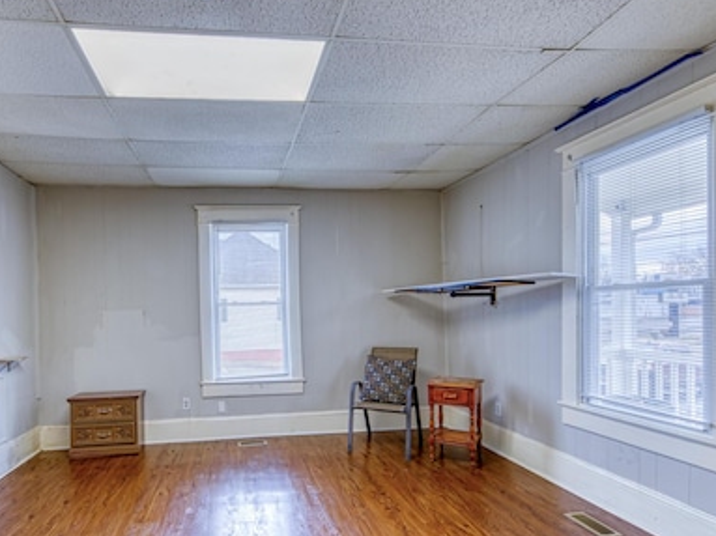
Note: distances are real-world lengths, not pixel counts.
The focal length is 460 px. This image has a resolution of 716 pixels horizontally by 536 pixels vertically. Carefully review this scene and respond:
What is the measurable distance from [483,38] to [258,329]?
3105 mm

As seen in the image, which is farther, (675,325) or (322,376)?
(322,376)

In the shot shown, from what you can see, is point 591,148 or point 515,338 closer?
point 591,148

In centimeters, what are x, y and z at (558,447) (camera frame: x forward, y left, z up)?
(337, -135, -127)

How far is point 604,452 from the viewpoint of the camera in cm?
300

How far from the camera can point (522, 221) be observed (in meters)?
3.83

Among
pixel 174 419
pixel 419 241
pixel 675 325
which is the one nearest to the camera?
pixel 675 325

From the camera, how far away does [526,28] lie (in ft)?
7.33

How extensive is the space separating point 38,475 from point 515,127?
14.1 feet

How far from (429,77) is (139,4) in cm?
144

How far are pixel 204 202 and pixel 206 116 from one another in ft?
5.48

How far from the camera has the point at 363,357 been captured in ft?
15.3

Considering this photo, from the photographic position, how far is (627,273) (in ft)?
9.71

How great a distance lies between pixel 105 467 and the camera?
10.8 feet

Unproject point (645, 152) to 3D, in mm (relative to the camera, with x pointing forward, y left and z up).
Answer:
(2880, -1524, 607)

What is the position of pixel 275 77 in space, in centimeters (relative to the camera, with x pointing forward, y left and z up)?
(264, 48, 104)

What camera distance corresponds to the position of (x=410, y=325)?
481 centimetres

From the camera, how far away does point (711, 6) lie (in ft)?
7.31

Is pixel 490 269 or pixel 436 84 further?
pixel 490 269

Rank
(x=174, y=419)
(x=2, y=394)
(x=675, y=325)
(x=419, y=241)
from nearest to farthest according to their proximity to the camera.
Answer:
(x=675, y=325) < (x=2, y=394) < (x=174, y=419) < (x=419, y=241)

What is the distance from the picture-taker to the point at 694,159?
8.64ft

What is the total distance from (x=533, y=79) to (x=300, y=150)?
1.59 meters

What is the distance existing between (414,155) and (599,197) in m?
1.32
